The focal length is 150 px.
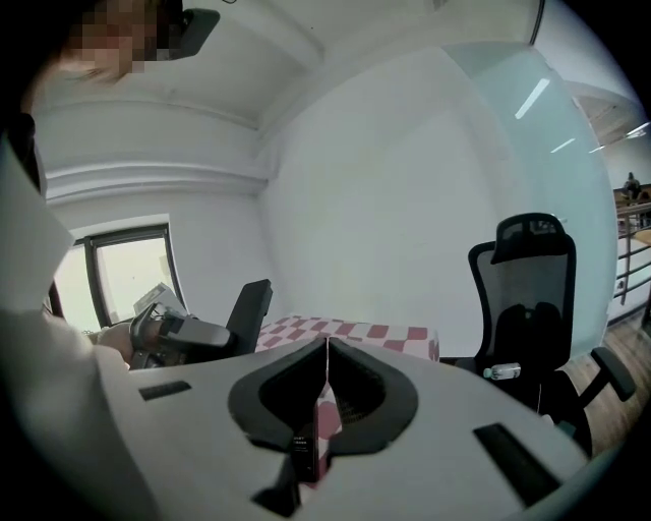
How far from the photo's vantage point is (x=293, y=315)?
0.864 meters

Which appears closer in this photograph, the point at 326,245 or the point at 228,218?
the point at 326,245

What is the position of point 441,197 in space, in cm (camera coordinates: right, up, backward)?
(68.9, 37.9, -75.6)

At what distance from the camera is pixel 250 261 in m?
1.715

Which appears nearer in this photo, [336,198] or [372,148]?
[372,148]

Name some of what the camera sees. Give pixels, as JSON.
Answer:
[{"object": "chair", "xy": [523, 295]}]

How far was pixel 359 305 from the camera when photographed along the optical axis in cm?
124.9

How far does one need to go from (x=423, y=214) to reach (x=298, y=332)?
0.973 meters

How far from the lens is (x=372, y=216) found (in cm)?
103.9

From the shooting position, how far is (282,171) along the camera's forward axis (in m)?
1.456

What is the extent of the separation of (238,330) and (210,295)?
1628mm

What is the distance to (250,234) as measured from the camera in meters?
1.746

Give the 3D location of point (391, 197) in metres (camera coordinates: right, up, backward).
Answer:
(0.428, 0.421, -0.937)

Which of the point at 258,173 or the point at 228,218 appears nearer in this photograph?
the point at 258,173

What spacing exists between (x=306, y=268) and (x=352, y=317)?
2.123ft

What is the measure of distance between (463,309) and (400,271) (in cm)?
50.5

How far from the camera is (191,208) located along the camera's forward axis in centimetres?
124.8

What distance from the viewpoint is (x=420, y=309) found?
0.952 m
